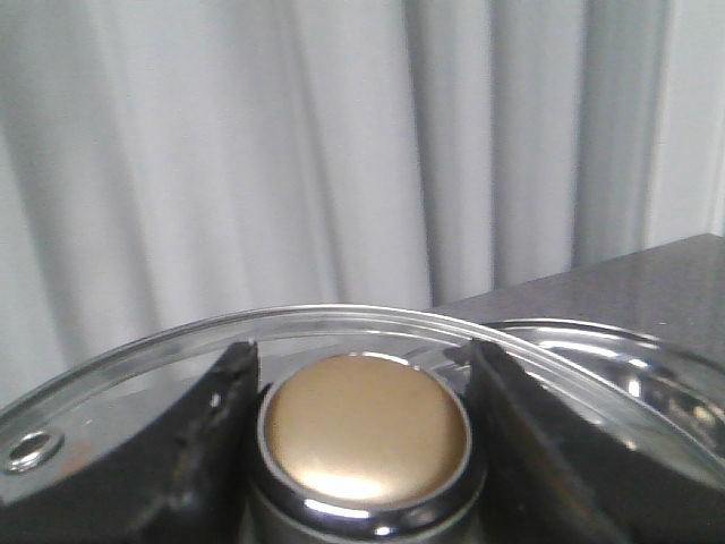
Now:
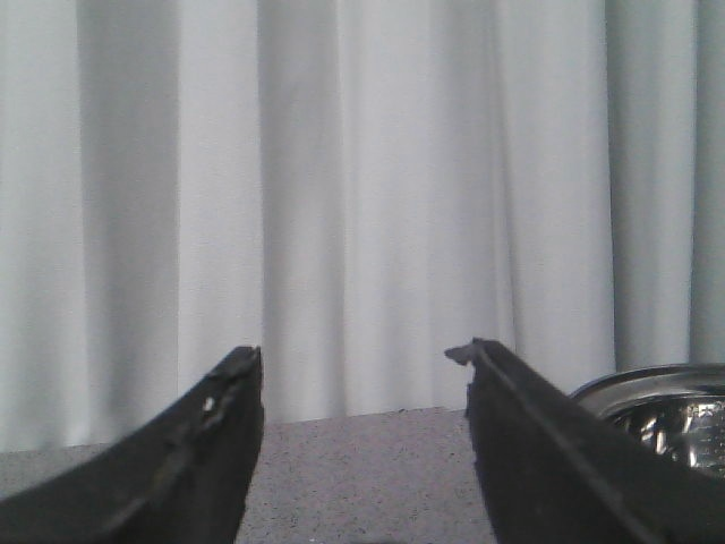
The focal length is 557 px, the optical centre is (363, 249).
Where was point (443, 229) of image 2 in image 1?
[249, 172]
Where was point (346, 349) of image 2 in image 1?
[155, 308]
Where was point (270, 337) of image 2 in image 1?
[58, 309]
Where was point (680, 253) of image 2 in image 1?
[484, 176]
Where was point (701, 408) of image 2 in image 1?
hidden
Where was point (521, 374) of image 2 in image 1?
on the gripper
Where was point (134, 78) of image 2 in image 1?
out of view
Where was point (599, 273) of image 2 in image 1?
[412, 203]
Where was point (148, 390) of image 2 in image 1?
out of view
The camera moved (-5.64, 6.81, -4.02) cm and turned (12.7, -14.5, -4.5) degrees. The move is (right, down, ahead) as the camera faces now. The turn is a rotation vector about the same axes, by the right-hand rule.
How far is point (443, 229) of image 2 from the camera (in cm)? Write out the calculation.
Same point in image 1: (249, 172)
Lens distortion: small
Corrected for the turn = (249, 172) rotated by (-12.7, 14.5, 4.5) degrees = (394, 294)
Disparity in y = 294 − 229 = 65 px
Pixels from centre = 294 − 249 = 45 px
Depth = (focal length × move down − pixels from centre × move ahead) / disparity = (557 × 6.81 − 45 × (-4.02)) / 65 = (3793.17 − (-180.9)) / 65 = 3974.07 / 65 = 61.1 cm
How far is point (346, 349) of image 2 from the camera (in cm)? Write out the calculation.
Same point in image 1: (155, 308)
Lens distortion: small
Corrected for the turn = (155, 308) rotated by (-12.7, 14.5, 4.5) degrees = (291, 420)
Disparity in y = 420 − 349 = 71 px
Pixels from centre = 420 − 249 = 171 px
Depth = (focal length × move down − pixels from centre × move ahead) / disparity = (557 × 6.81 − 171 × (-4.02)) / 71 = (3793.17 − (-687.42)) / 71 = 4480.59 / 71 = 63.1 cm
